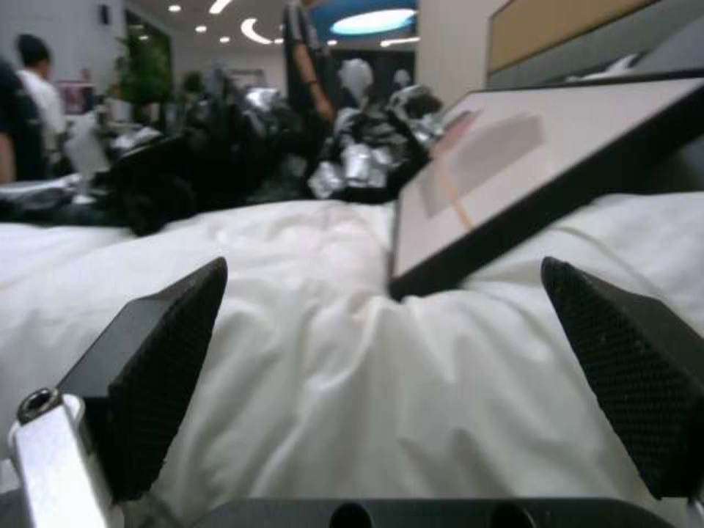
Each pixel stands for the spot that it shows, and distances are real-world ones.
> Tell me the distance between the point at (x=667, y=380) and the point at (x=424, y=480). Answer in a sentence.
Measured point to point, the point at (x=667, y=380) and the point at (x=424, y=480) are 18.4 centimeters apart.
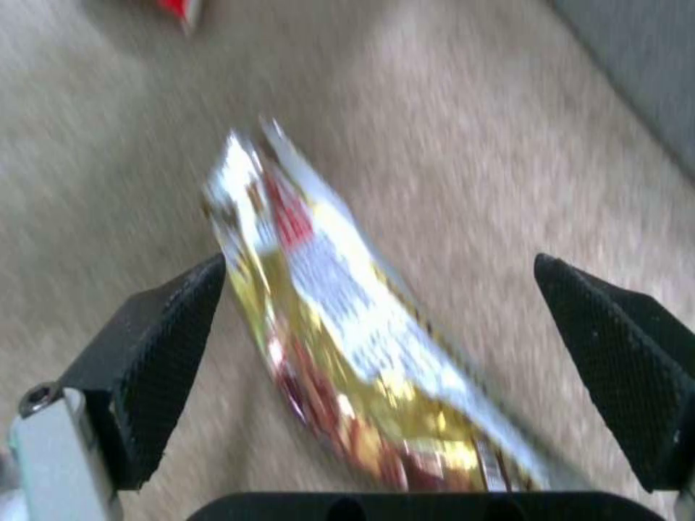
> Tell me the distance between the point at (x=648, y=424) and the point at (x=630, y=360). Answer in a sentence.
Measured point to point, the point at (x=648, y=424) and the point at (x=630, y=360) are 1.0 centimeters apart.
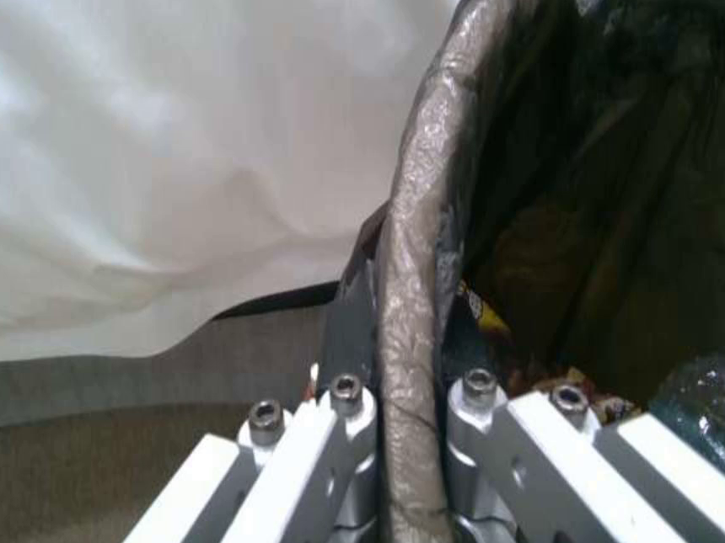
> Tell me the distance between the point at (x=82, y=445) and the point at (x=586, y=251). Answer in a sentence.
Measured point to point, the point at (x=82, y=445) and the point at (x=586, y=251) are 54.6 centimeters apart.
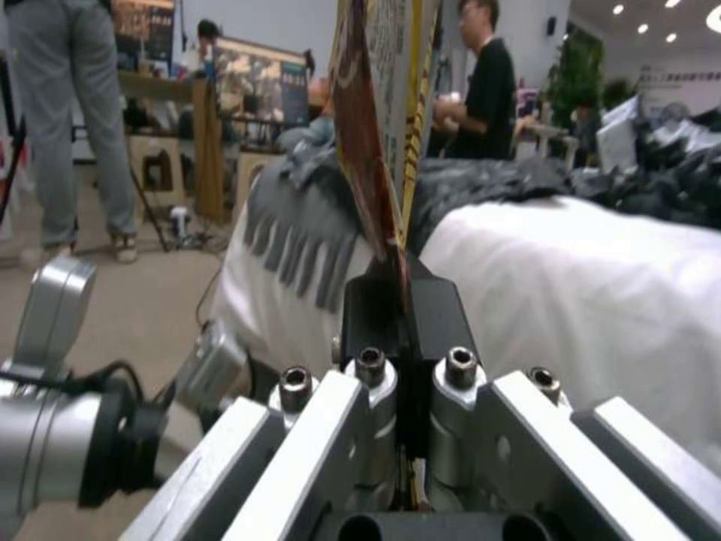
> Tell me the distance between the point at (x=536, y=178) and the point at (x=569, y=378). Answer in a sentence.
Measured point to point, the point at (x=536, y=178) and the point at (x=569, y=378) are 29.0 centimeters apart.
